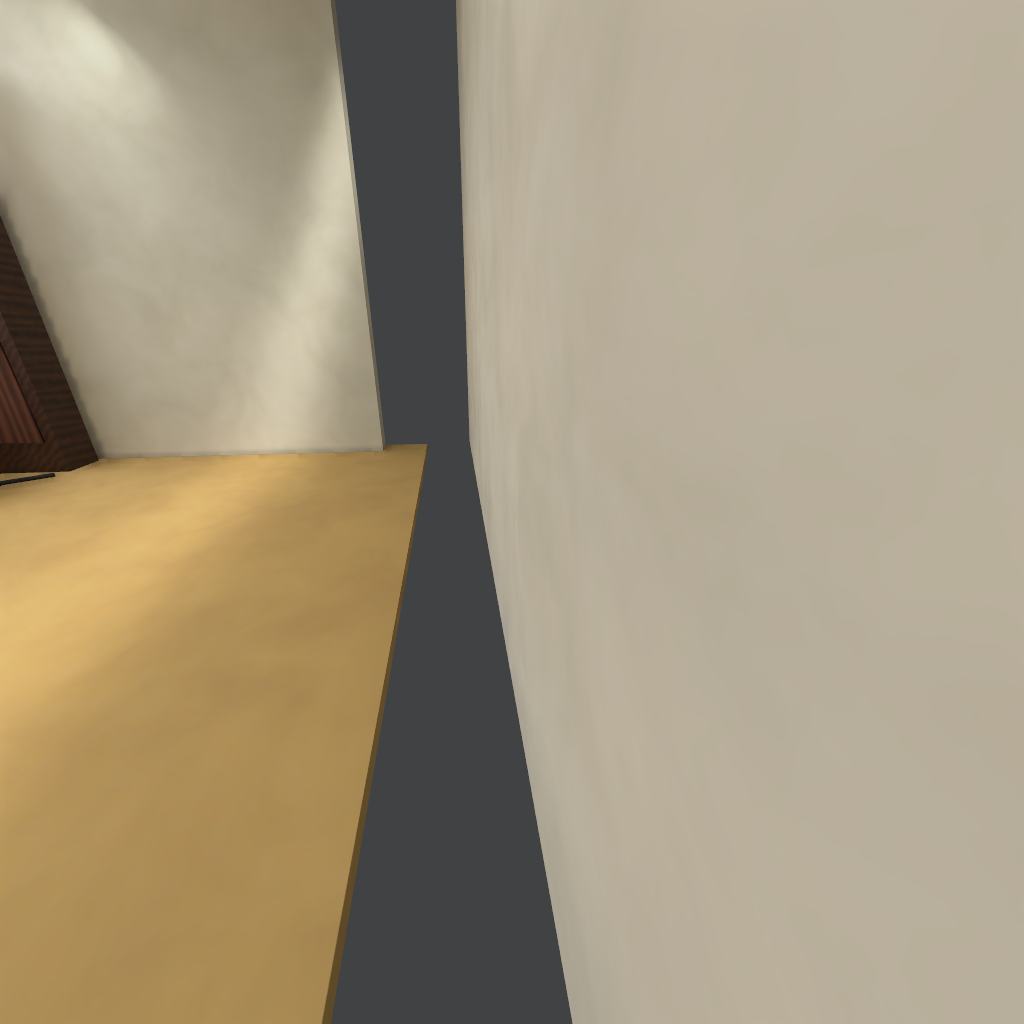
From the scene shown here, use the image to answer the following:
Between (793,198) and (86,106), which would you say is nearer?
(793,198)

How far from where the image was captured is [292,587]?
4.701ft

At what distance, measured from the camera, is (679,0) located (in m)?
0.202

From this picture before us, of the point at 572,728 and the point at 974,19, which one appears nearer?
the point at 974,19

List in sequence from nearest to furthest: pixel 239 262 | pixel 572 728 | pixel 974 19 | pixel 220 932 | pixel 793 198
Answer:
pixel 974 19 < pixel 793 198 < pixel 572 728 < pixel 220 932 < pixel 239 262

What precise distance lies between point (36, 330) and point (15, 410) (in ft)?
1.513

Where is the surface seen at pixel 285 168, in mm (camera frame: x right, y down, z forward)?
(-1236, -1874, 2290)

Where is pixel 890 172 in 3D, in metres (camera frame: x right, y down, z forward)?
(0.100, -0.089, 0.110)

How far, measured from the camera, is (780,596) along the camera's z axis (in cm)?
15.5

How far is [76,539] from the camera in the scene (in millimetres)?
1731

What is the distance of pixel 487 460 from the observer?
1.539m

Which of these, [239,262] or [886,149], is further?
[239,262]

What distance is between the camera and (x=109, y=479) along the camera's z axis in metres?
2.392

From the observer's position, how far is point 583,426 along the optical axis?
0.382 metres

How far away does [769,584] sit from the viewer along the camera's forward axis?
16.1 cm

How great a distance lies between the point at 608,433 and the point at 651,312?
9.5 centimetres

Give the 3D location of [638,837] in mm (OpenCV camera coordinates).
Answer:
(90, 231, 299)

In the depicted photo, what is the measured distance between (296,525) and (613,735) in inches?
73.14

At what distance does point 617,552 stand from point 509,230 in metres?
0.711

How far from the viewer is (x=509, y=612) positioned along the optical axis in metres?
1.049

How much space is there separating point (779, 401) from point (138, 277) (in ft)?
11.212

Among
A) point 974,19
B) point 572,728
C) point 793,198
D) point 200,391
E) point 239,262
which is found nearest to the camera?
point 974,19

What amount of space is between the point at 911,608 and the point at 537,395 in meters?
0.512
